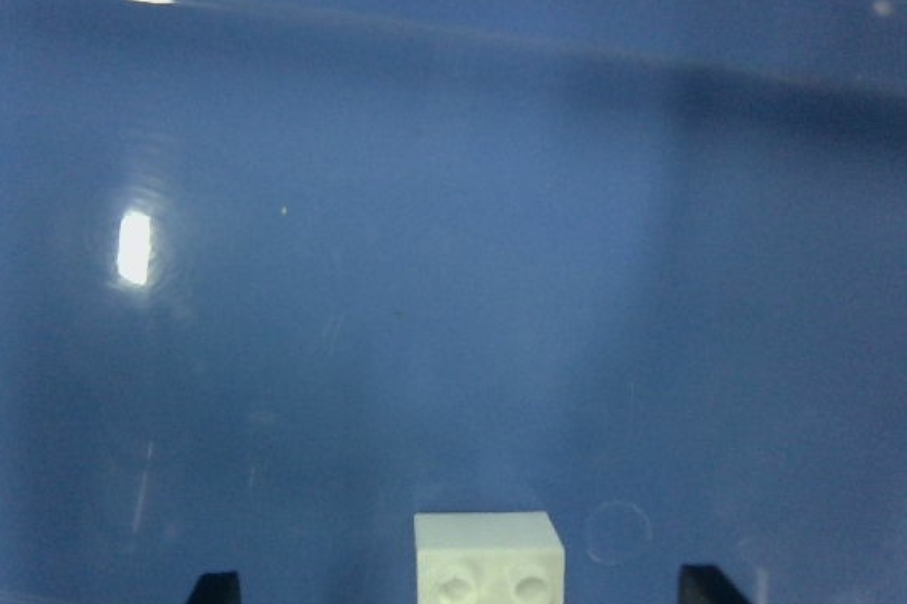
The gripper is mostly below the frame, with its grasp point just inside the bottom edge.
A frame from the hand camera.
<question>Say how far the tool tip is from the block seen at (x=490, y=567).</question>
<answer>Approx. 1 cm.</answer>
